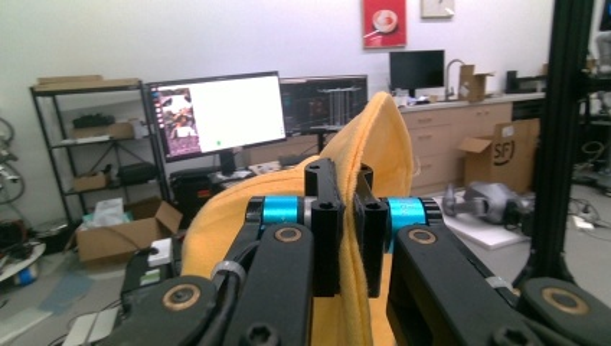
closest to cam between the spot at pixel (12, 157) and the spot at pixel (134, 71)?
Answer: spot at pixel (12, 157)
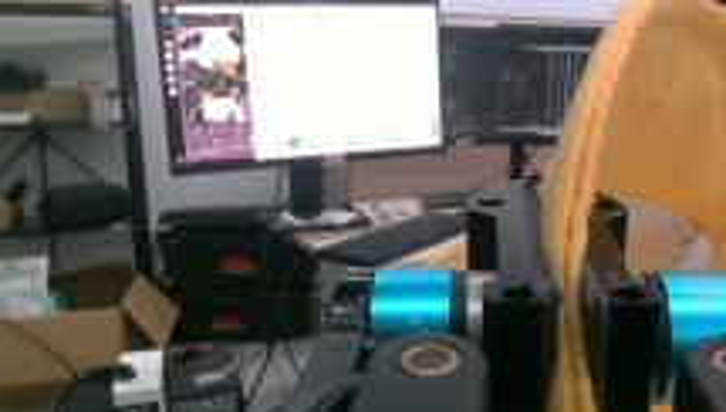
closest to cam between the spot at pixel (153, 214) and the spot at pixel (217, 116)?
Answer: spot at pixel (217, 116)
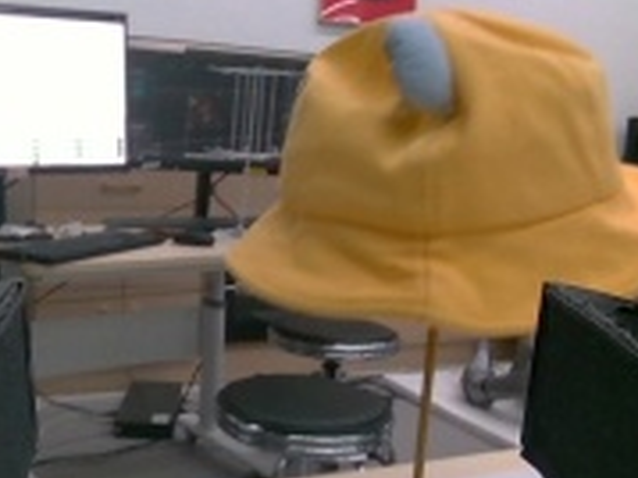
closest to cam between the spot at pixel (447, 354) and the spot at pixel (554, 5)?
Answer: spot at pixel (447, 354)
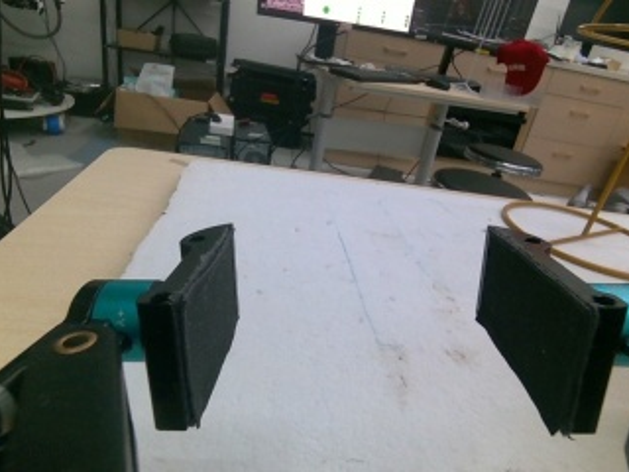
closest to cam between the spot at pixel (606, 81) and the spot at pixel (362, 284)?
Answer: spot at pixel (362, 284)
